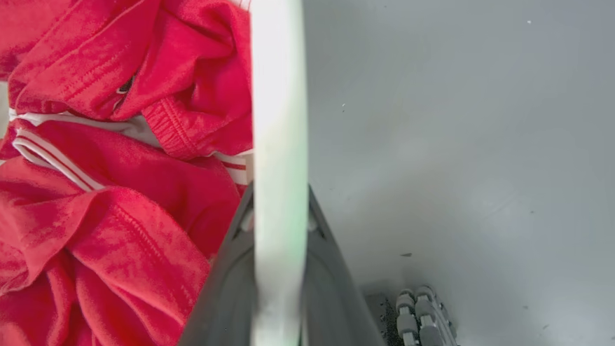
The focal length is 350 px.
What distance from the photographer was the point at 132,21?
17.4cm

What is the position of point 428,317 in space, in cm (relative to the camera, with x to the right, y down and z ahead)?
(9.9, 11.9, 29.6)

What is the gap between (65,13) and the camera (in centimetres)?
16.1

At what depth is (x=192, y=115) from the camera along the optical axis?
8.08 inches

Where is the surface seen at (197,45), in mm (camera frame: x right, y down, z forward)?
(-66, -76, 200)

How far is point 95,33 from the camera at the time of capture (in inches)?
6.64

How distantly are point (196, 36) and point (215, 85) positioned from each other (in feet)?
0.101

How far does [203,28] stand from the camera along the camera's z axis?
19.9cm

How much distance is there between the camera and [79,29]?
164 millimetres

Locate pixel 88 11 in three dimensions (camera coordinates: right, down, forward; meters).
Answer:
(-0.111, -0.082, 0.162)

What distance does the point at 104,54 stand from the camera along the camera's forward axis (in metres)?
0.173

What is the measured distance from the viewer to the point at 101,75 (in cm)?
17.7

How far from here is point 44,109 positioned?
183 millimetres

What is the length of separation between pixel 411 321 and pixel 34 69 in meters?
0.319
